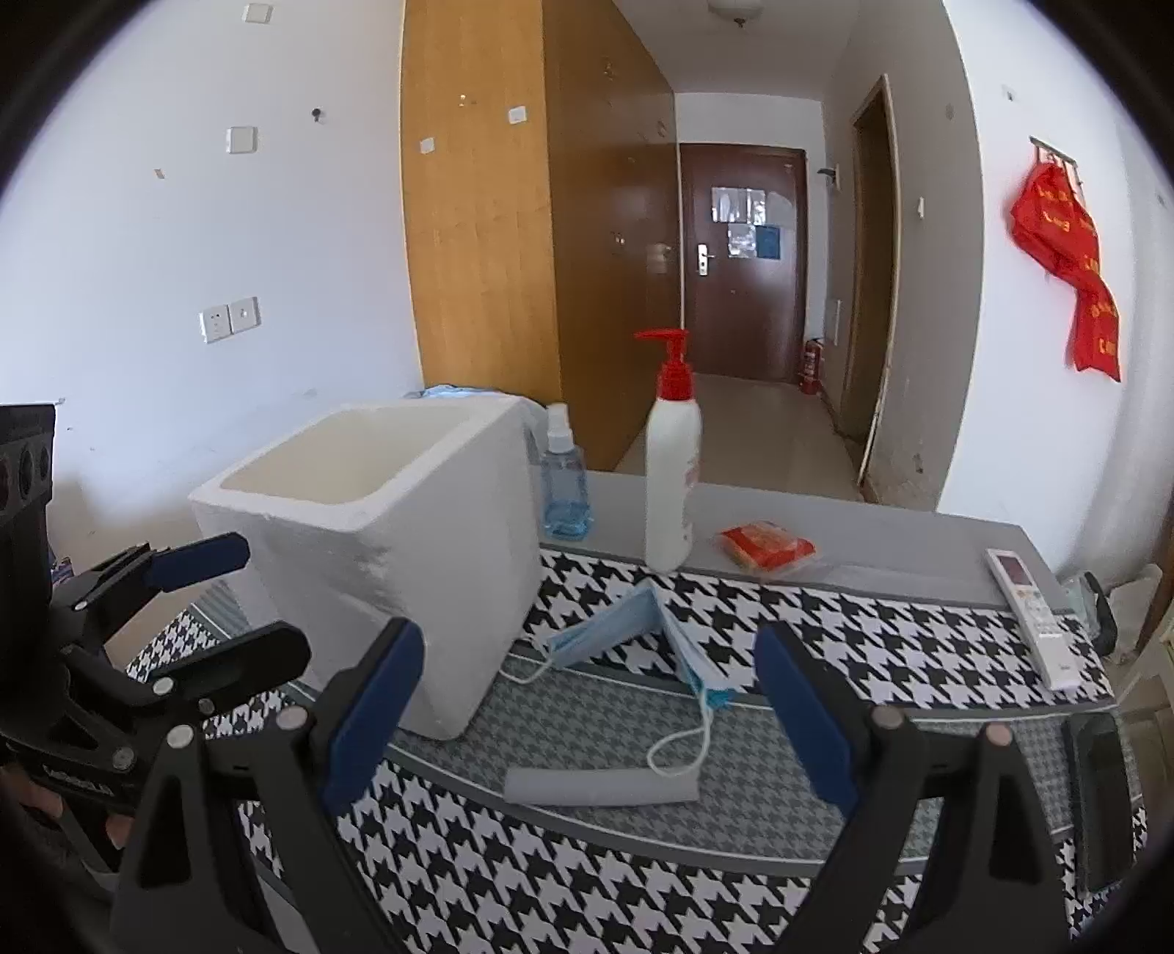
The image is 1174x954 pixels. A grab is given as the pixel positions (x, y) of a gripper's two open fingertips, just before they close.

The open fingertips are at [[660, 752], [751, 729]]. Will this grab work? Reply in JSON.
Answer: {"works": false, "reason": "off_balance"}

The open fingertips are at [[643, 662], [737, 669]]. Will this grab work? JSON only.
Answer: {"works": true}

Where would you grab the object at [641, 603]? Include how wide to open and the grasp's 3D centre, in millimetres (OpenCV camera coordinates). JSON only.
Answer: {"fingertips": [[637, 680], [690, 620]], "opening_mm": 66, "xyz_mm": [52, 101, 290]}

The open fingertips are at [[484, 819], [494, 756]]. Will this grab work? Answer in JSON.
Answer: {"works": false, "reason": "misses"}

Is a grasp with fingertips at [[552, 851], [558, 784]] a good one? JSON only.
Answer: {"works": false, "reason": "finger_hits_object"}

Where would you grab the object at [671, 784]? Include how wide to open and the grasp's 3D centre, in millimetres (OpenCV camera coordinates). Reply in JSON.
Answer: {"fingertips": [[602, 760], [603, 824]], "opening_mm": 42, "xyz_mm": [8, 162, 212]}

